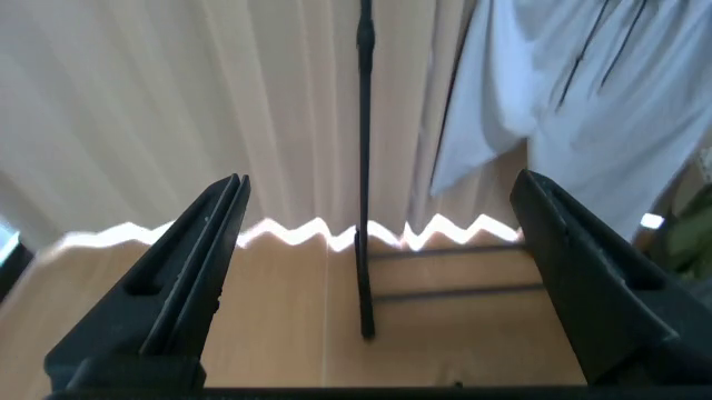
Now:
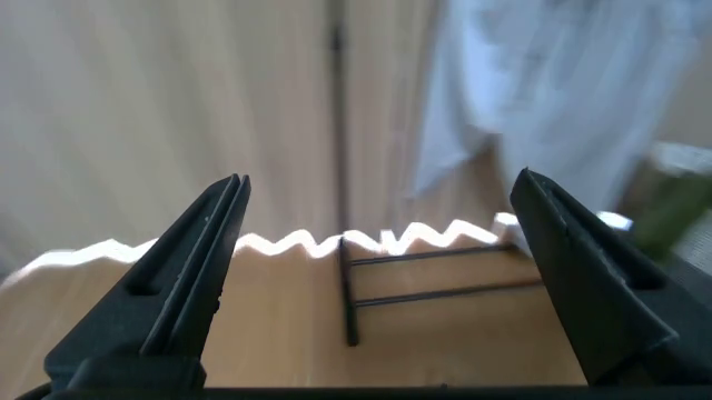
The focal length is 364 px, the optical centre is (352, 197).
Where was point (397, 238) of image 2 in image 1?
[418, 232]
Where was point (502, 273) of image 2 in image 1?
[523, 273]
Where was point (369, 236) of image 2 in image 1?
[389, 229]
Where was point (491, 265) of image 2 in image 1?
[509, 263]
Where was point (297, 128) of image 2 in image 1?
[320, 121]
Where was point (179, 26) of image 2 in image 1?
[203, 17]
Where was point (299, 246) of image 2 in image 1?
[319, 236]
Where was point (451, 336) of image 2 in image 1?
[467, 334]
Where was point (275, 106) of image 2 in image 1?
[298, 99]
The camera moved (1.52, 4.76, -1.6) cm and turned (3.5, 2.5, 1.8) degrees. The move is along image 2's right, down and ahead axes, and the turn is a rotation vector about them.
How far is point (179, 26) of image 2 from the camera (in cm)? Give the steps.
Same point in image 1: (203, 17)
Lens distortion: small
Corrected for the turn = (203, 17) rotated by (-3.5, -2.5, -1.8) degrees = (183, 46)
Parallax in y = 46 − 26 = 20 px
Pixels from centre = 46 − 197 = -151 px
Depth = (focal length × move down − pixels from centre × move ahead) / parallax = (364 × 4.76 − (-151) × (-1.6)) / 20 = (1732.64 − 241.6) / 20 = 1491.04 / 20 = 74.6 cm
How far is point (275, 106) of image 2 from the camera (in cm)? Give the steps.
Same point in image 1: (298, 99)
Lens distortion: small
Corrected for the turn = (298, 99) rotated by (-3.5, -2.5, -1.8) degrees = (280, 124)
Parallax in y = 124 − 106 = 18 px
Pixels from centre = 124 − 197 = -73 px
Depth = (focal length × move down − pixels from centre × move ahead) / parallax = (364 × 4.76 − (-73) × (-1.6)) / 18 = (1732.64 − 116.8) / 18 = 1615.84 / 18 = 89.8 cm
